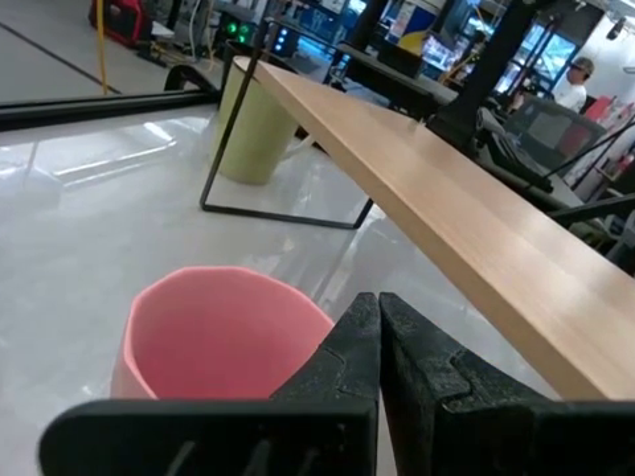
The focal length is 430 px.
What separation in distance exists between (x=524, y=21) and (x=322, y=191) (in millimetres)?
373

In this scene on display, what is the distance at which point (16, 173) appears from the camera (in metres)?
0.352

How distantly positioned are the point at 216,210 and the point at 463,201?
0.257 metres

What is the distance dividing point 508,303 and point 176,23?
14.694ft

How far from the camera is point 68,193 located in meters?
0.359

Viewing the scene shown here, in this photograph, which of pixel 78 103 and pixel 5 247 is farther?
pixel 78 103

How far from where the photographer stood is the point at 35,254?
291mm

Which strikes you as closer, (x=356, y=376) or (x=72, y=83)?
(x=356, y=376)

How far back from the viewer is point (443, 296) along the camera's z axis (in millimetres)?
492

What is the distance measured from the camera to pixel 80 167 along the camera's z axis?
1.311 feet

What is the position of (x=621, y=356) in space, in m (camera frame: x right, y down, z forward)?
(0.127, 0.050, 0.172)

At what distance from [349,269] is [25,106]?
0.349 metres

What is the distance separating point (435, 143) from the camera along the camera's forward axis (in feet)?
1.342

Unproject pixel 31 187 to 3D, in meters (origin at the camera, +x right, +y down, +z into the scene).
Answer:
(-0.227, -0.040, 0.347)

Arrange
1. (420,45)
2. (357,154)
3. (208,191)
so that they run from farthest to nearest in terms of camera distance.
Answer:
(420,45) > (208,191) > (357,154)

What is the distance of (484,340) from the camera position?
447mm

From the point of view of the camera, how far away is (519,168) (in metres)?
1.082
